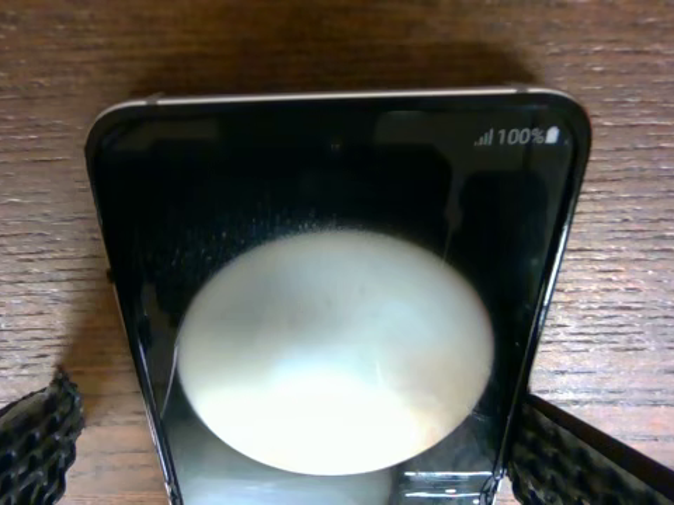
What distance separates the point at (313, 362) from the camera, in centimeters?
7.6cm
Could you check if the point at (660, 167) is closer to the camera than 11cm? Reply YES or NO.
YES
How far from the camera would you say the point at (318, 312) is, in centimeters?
7.4cm
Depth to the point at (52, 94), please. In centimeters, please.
6.6cm
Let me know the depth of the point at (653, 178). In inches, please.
3.2in
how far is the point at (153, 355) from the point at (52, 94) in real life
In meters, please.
0.046m
